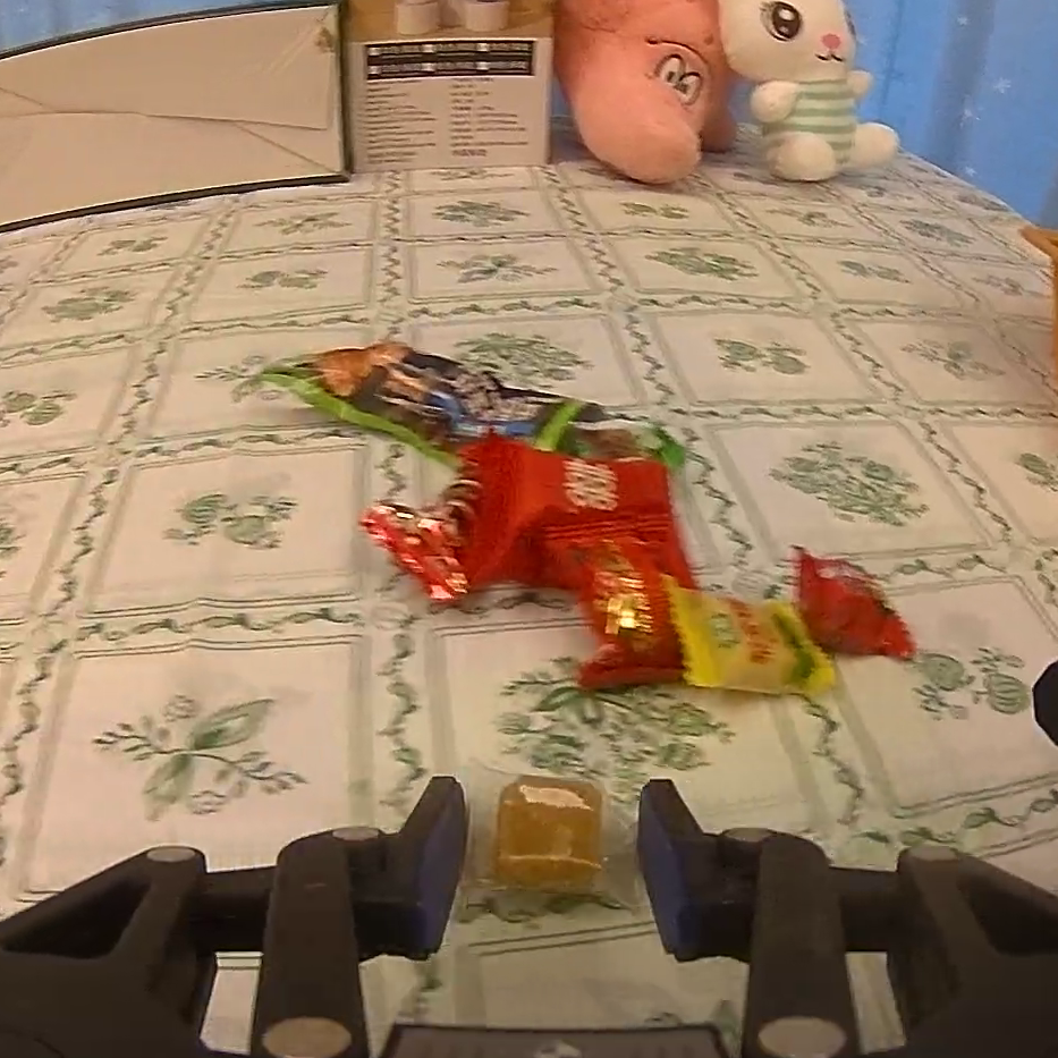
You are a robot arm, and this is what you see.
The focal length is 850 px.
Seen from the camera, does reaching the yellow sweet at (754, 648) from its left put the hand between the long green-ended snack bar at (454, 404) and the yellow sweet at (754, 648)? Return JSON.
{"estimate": "yes"}
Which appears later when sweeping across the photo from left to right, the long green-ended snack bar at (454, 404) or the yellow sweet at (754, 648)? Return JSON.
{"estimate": "the yellow sweet"}
